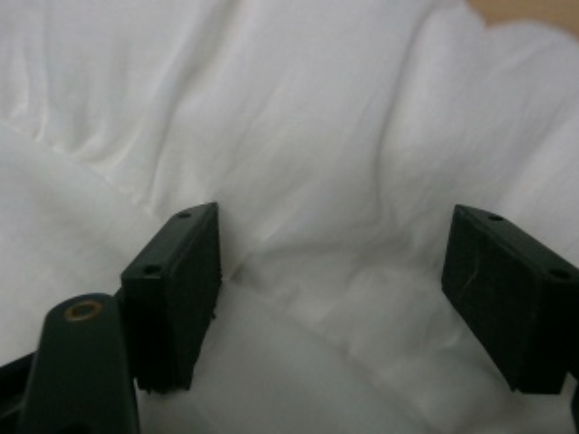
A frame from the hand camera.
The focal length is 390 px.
**What is the depth value of the spot at pixel (522, 342)?**
2.9 inches.

**Based on this photo, what's the distance between the spot at pixel (275, 49) and the spot at pixel (522, 342)?**
4.7 inches.

**So how far away from us is the spot at pixel (174, 304) in this picture?**
2.9 inches.

**Estimate the extra distance from the camera to the spot at pixel (324, 187) compared with the spot at pixel (569, 290).**
2.3 inches.

**the camera and the spot at pixel (275, 49) less than 3.5 inches apart? Yes or no?**
No.

**Please compute the straight-line distance between the spot at pixel (174, 304) and the spot at pixel (404, 275).**
3.0 inches.

**Estimate how far from the lens the spot at pixel (404, 275) is.**
4.8 inches.

**Where along the depth axis is the spot at pixel (379, 160), counting from the camera?**
4.9 inches.

